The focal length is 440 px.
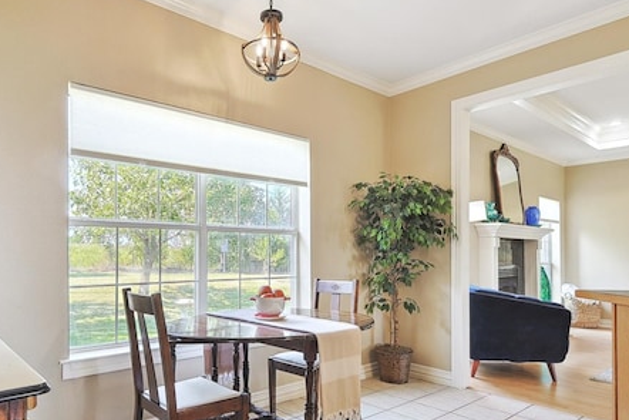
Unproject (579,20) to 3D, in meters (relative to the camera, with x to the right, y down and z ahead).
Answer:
(1.88, -1.34, 3.55)

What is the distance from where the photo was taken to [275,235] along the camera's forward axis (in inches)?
145

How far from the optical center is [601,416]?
11.2 feet

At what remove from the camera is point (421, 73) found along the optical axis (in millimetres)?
4424

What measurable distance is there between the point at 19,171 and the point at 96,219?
1.69ft

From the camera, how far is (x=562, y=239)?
324 inches

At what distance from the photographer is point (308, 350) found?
6.86 ft

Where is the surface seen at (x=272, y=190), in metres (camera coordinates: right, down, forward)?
(-0.37, -0.16, 3.72)

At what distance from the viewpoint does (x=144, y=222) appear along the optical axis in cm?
282

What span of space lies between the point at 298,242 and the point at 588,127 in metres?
4.93

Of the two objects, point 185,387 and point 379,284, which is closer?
point 185,387

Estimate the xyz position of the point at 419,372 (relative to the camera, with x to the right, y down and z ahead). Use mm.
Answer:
(981, 1556, 4236)

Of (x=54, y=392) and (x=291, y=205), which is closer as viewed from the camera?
(x=54, y=392)

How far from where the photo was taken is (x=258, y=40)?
2546mm

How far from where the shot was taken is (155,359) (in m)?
2.71

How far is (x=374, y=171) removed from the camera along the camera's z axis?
454cm

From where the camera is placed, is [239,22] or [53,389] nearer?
[53,389]

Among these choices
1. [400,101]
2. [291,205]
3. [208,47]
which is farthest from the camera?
[400,101]

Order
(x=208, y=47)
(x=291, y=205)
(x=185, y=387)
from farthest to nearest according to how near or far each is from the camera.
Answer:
(x=291, y=205), (x=208, y=47), (x=185, y=387)

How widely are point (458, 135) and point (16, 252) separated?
3.61 metres

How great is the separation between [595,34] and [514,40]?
0.53 metres

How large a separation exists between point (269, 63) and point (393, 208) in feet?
6.20

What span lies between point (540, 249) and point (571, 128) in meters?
1.81
